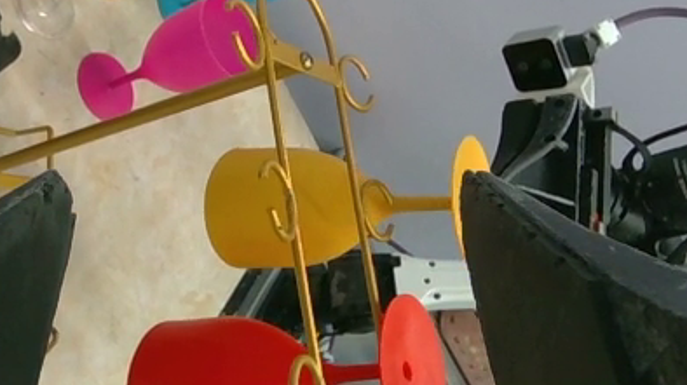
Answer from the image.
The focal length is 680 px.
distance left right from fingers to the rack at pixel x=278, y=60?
Right by 0.005 m
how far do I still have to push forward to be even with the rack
0.145 m
